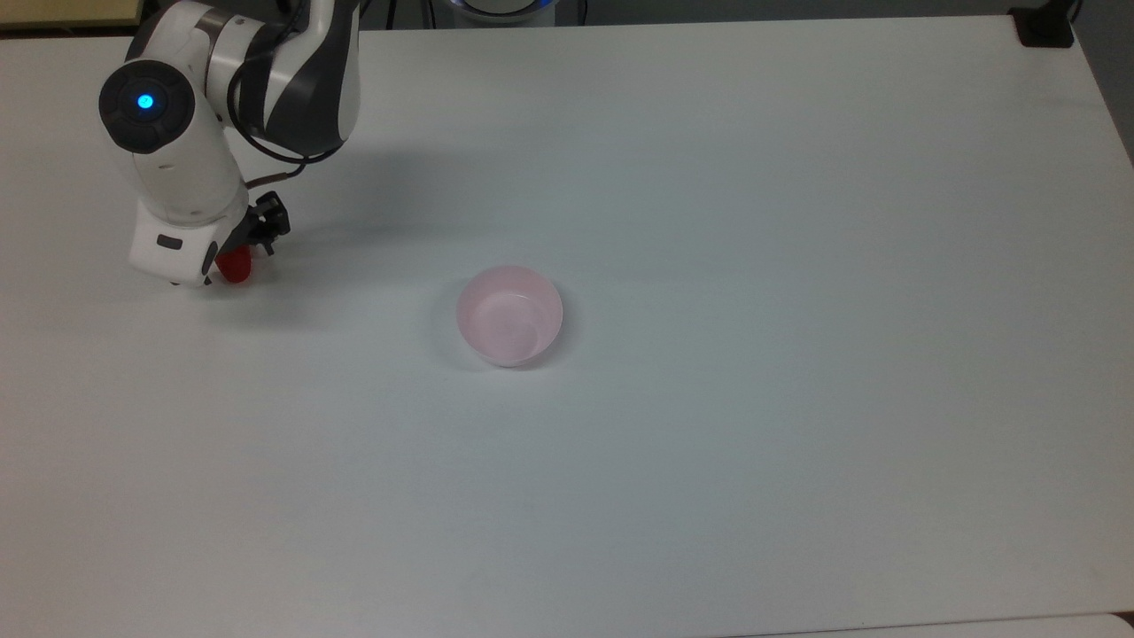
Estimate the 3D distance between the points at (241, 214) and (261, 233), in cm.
12.9
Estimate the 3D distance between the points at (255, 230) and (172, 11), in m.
0.27
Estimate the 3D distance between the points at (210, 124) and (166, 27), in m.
0.09
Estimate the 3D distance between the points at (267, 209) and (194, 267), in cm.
14.8
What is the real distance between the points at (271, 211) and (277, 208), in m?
0.009
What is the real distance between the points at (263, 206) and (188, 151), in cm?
23.8
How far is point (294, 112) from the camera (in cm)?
65.7
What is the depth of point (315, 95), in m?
0.65
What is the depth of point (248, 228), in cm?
79.9
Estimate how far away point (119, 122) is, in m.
0.58
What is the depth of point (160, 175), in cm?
61.1
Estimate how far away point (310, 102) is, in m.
0.66
